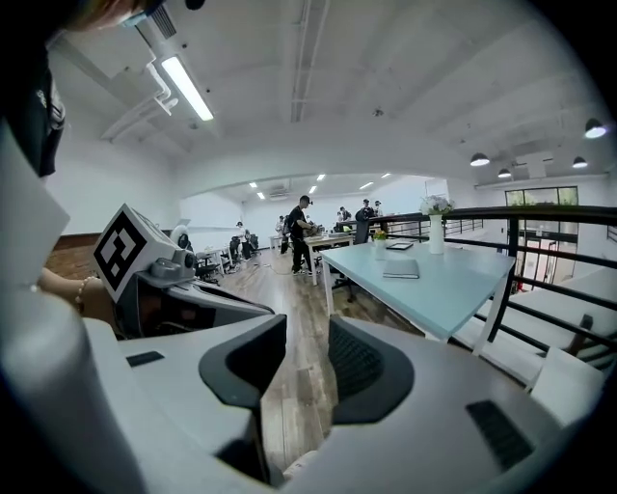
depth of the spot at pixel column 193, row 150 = 2.5 m.
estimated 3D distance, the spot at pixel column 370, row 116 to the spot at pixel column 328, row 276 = 3.7 m.
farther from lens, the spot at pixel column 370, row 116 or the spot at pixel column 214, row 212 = The spot at pixel column 214, row 212.
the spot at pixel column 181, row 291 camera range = 0.1 m.
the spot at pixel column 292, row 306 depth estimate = 1.9 m.
